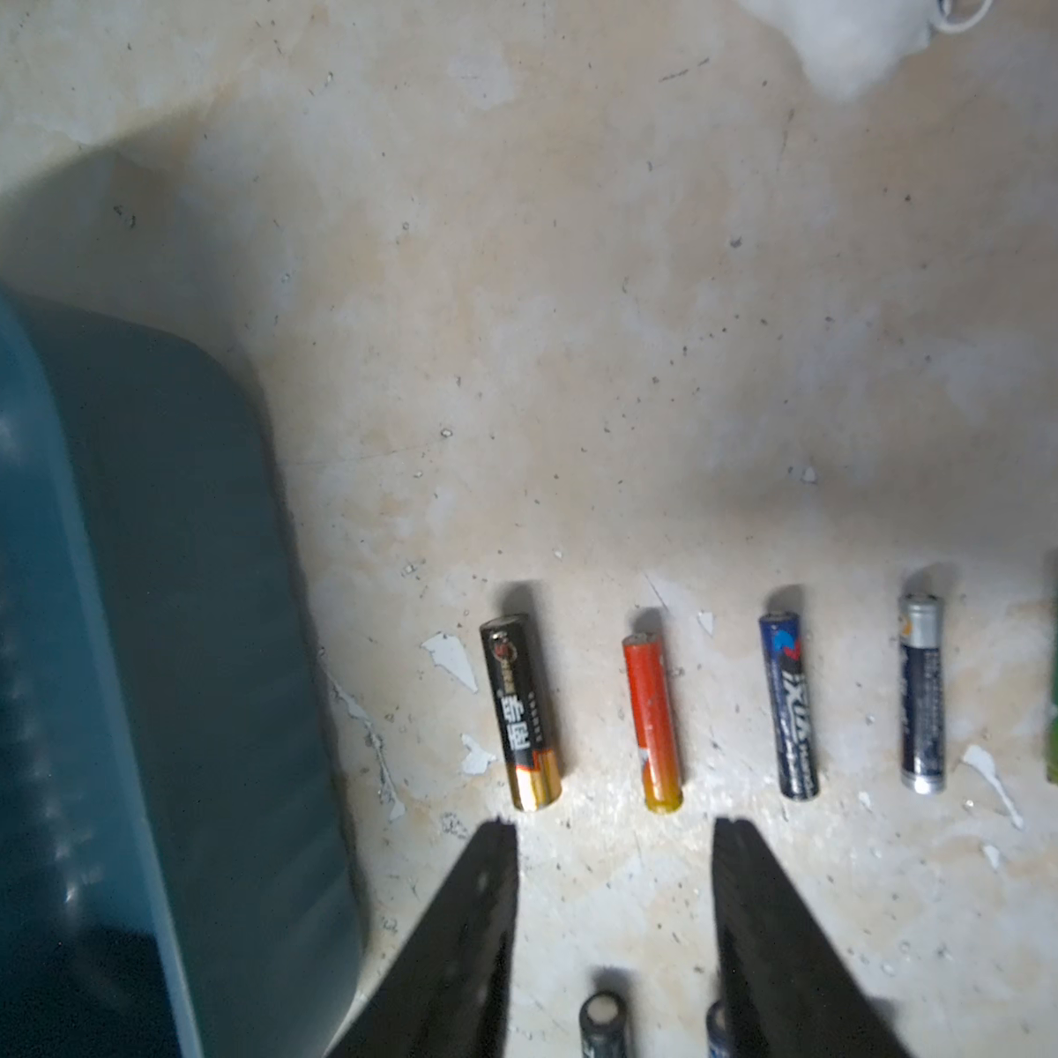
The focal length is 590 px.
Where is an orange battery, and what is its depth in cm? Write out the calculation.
Pixel: (644, 651)
Opposite edges: (640, 634), (665, 812)
Apparent span = √((665 - 640)² + (812 - 634)²) = 180 px
Real span ≈ 4.4 cm
Depth = focal length × real span / apparent span = 590 × 4.4 / 180 = 14.4 cm
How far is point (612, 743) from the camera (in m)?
0.167
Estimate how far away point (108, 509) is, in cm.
12.9
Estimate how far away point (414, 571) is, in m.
0.180
